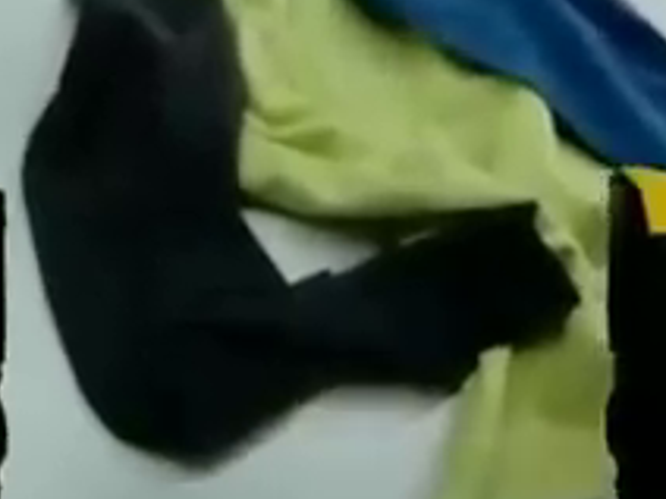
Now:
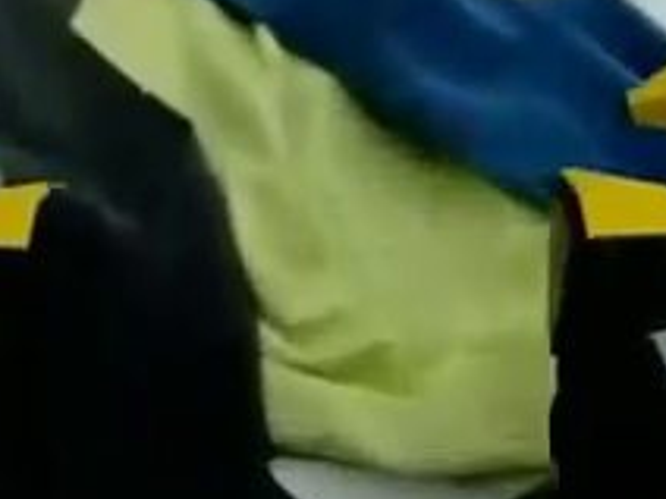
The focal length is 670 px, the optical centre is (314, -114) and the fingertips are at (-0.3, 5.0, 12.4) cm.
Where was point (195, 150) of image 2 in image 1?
[221, 4]
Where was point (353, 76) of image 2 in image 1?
out of view
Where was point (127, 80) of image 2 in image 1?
out of view
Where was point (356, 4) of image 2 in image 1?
out of view
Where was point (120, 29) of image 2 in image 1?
out of view
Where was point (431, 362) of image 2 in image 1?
[366, 151]
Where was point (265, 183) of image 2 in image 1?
[268, 31]
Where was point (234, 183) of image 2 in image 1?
[245, 28]
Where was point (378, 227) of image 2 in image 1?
[344, 66]
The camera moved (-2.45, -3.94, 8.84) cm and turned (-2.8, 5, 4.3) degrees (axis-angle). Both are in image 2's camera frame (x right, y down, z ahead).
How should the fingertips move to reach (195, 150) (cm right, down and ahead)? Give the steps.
Match in image 1: (221, 4)
Lens distortion: too large to triangulate
Depth by eye ~ 18.7 cm
Right of the camera ~ -3.5 cm
Down from the camera ~ 7.9 cm
From the fingertips = (right, down, depth) - fingertips = (-3.5, 7.9, 18.7) - (-0.3, 5.0, 12.4) = (-3.2, 2.9, 6.3) cm
If I closed now, would that point be between the fingertips? no
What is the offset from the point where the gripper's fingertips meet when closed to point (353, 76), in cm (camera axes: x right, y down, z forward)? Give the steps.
Match in image 1: out of view, so can't triangulate
Depth by eye ~ 22.1 cm
Right of the camera ~ 1.3 cm
Down from the camera ~ 6.5 cm
From the fingertips = (right, down, depth) - fingertips = (1.3, 6.5, 22.1) - (-0.3, 5.0, 12.4) = (1.6, 1.5, 9.7) cm
If I closed now, would that point be between the fingertips? no
